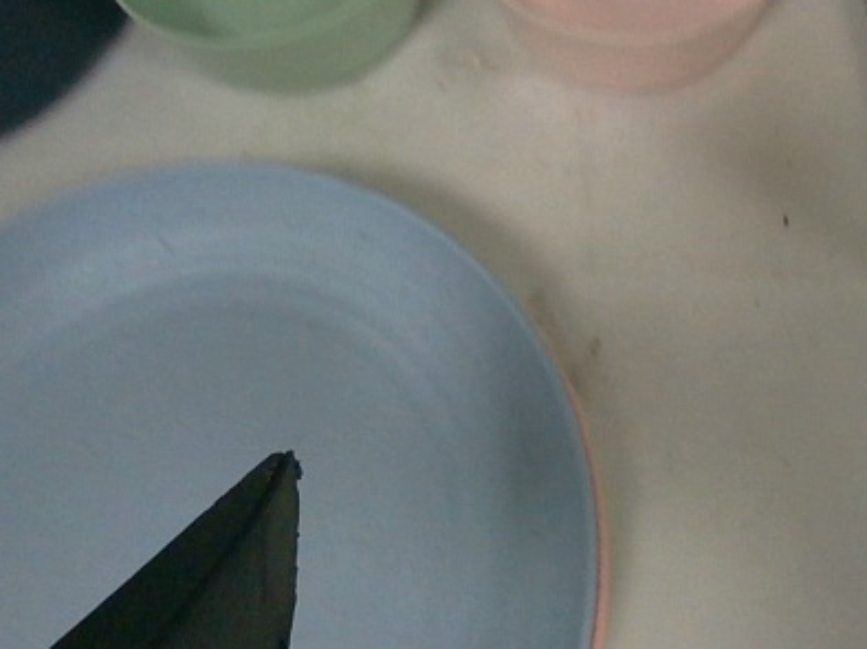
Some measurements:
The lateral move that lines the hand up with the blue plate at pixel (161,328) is 13 cm to the left.
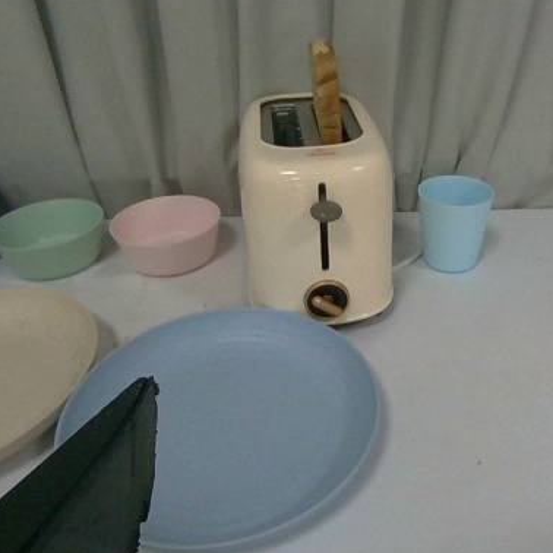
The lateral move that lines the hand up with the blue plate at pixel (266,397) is 5 cm to the left.
